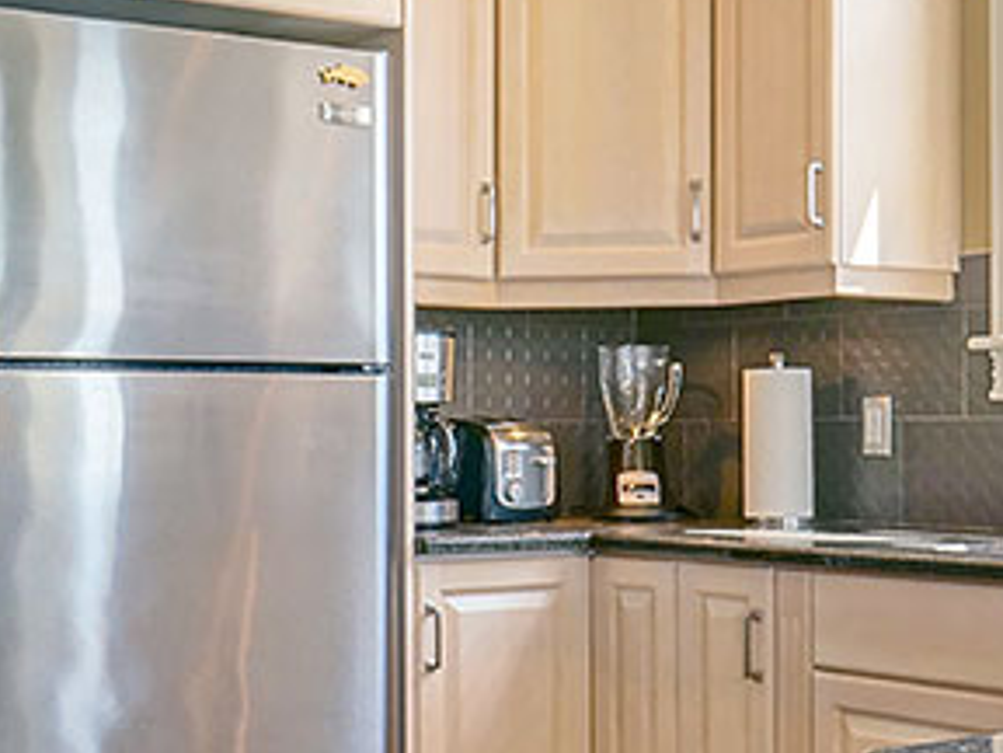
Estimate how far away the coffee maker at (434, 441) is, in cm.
367.0
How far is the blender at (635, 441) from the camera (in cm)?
396.7
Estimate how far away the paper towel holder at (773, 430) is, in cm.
363.1
